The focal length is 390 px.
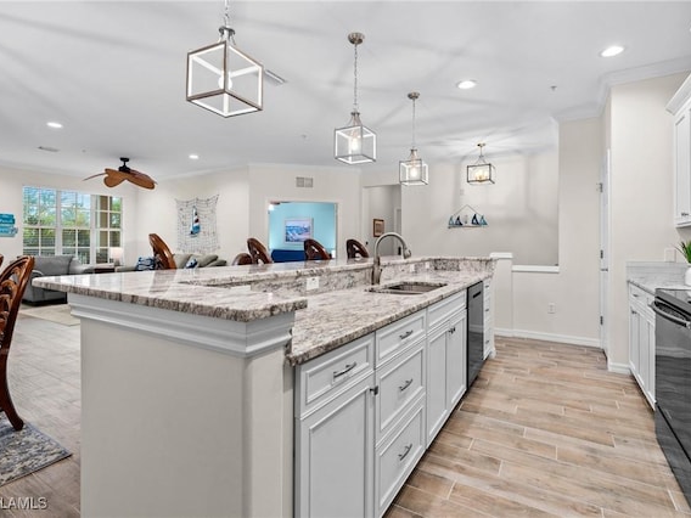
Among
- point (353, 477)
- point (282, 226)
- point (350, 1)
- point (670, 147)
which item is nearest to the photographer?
point (353, 477)

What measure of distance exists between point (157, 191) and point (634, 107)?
888cm

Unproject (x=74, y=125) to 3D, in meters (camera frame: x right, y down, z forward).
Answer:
(-3.47, -1.71, 5.08)

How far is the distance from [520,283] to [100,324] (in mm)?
4731

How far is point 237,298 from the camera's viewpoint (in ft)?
3.36

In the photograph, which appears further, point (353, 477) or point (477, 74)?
point (477, 74)

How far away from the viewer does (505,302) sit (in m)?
4.98

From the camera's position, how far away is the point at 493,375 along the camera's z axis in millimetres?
3479

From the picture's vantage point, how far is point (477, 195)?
6.80m

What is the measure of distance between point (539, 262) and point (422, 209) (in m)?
2.17

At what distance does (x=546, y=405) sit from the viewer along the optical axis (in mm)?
2829

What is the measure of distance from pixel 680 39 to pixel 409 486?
3.60 m

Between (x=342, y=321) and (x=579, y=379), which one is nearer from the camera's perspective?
(x=342, y=321)

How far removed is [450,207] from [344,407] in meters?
6.08

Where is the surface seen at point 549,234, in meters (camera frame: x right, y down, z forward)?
(3.40, -0.42, 6.44)

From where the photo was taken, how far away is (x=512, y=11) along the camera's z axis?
2.52 metres

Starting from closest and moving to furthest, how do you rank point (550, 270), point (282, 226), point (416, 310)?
1. point (416, 310)
2. point (550, 270)
3. point (282, 226)

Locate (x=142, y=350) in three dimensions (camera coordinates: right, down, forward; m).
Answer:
(-0.58, 0.26, 1.13)

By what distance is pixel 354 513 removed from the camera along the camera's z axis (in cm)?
138

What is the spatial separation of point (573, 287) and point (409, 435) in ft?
11.8

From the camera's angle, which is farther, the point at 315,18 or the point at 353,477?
the point at 315,18

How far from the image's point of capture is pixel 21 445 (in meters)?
2.26

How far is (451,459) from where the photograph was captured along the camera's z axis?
214 centimetres
